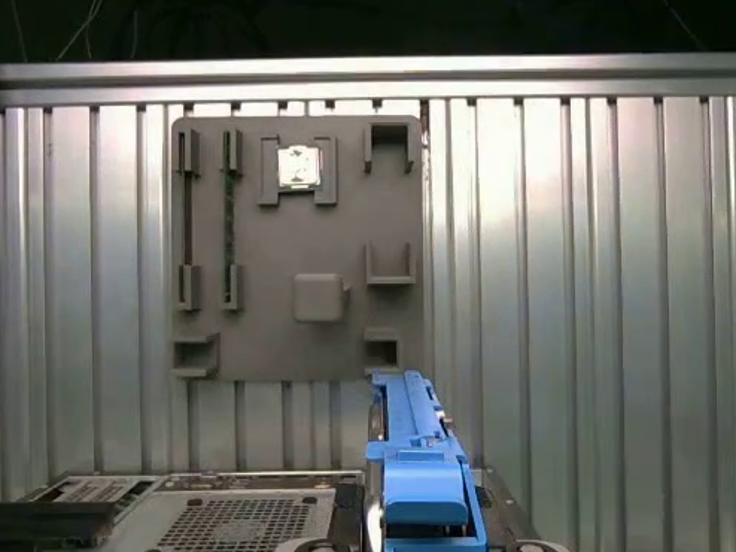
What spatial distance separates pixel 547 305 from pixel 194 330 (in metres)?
0.293

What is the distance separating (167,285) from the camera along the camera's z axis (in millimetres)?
497

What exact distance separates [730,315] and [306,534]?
1.282ft

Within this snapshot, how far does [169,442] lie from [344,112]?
31.3 centimetres

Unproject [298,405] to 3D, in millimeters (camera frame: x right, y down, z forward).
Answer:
(-58, 108, 493)

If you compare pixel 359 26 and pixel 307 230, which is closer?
pixel 307 230

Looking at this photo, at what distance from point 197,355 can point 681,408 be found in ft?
1.323

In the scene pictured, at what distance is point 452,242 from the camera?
497 mm

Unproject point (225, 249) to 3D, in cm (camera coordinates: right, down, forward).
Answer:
(-11.3, -2.1, 47.3)

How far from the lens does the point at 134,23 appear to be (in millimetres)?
1354

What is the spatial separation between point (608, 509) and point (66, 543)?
1.336 feet

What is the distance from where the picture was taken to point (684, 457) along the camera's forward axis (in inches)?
19.18

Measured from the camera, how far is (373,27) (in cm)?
133.5

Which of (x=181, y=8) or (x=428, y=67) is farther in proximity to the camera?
(x=181, y=8)

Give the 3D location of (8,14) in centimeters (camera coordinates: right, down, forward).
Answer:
(-83.0, -60.3, 136.7)

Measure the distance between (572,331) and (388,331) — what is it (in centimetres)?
16.0

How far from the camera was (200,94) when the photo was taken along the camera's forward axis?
0.498 m

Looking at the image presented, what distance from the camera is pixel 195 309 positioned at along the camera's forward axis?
0.478m

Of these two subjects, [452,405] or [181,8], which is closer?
[452,405]

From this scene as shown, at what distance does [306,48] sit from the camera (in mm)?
1336

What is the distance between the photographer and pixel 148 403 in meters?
0.496
